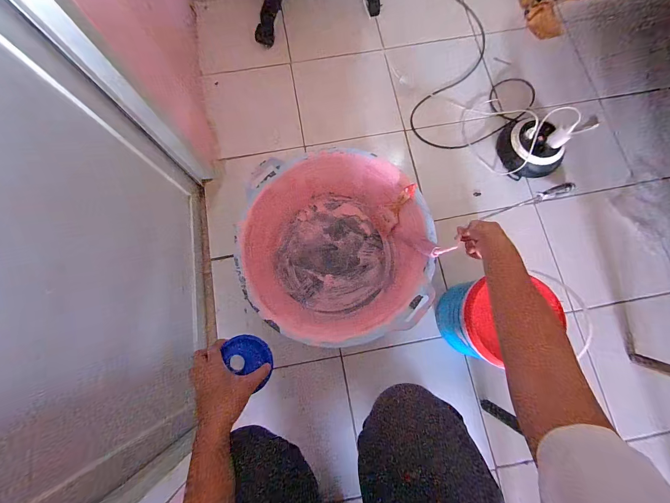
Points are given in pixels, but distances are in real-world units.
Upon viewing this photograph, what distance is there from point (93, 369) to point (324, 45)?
1.062 m

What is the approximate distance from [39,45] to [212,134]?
460mm

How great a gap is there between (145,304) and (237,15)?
0.974m

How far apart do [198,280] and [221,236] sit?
153 millimetres

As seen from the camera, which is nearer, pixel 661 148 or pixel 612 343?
pixel 612 343

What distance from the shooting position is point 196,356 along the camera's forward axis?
1.561 feet

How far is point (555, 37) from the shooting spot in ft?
3.076

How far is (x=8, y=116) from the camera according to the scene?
0.361m

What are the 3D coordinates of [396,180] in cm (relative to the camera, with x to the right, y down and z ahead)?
(14.0, -16.0, 64.3)

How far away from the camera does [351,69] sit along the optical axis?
94.4 centimetres

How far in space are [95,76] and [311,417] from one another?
79.3 cm

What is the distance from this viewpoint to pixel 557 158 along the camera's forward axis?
0.786 meters

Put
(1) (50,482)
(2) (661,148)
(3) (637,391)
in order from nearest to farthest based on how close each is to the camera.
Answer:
(1) (50,482) → (3) (637,391) → (2) (661,148)

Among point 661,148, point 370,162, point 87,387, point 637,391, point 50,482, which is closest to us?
point 50,482

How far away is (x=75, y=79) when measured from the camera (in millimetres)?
438

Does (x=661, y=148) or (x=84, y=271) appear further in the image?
(x=661, y=148)

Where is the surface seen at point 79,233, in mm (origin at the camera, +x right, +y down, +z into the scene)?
(-398, -28, 443)

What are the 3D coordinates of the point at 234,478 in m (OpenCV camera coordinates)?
(-0.141, 0.320, 0.401)

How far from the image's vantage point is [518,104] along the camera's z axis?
874 millimetres

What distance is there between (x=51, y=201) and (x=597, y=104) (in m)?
1.348

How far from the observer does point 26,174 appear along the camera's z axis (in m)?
0.371

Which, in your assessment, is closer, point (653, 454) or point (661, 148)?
point (653, 454)

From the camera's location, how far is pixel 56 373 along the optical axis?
37.7 cm
